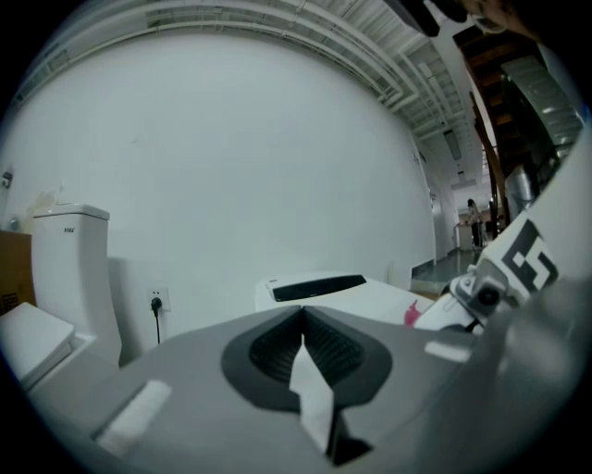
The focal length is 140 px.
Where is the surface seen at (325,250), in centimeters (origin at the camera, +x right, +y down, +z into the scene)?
(12.0, 6.7, 64.3)

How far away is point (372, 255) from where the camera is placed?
797 millimetres

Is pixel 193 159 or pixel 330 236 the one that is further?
pixel 330 236

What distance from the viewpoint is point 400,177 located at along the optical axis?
1.137 m

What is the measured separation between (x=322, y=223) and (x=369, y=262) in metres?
0.403

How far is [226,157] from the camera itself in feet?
1.572

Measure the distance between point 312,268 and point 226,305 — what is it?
0.377 meters

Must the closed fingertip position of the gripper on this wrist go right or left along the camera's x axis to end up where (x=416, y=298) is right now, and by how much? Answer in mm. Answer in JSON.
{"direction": "right", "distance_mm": 302}

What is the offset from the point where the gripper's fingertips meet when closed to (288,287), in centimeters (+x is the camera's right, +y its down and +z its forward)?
(-3.5, 6.9, 21.0)

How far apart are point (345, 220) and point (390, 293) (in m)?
0.457

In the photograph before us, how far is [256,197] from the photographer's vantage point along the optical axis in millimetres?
525

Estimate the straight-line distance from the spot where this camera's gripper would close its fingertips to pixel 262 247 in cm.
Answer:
43.5

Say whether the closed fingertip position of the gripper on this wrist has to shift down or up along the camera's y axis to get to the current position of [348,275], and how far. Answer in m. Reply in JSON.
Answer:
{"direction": "down", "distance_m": 0.069}

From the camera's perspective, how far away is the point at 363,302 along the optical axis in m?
0.289

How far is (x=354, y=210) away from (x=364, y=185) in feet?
0.746

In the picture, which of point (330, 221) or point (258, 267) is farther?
point (330, 221)

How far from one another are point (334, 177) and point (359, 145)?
44.7 cm

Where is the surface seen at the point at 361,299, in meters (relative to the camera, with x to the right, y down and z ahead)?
(0.147, 0.152, 0.302)

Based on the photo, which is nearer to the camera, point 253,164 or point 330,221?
point 253,164

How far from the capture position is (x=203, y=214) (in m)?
0.435

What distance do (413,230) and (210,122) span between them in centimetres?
169.7

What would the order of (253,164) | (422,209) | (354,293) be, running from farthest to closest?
(422,209) > (253,164) > (354,293)

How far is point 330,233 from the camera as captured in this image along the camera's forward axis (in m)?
0.667

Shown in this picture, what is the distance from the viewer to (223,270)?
1.476 feet

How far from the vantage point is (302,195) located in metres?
0.617

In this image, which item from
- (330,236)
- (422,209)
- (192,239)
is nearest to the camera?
(192,239)

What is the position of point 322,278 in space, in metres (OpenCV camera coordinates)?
(0.063, 0.117, 0.376)
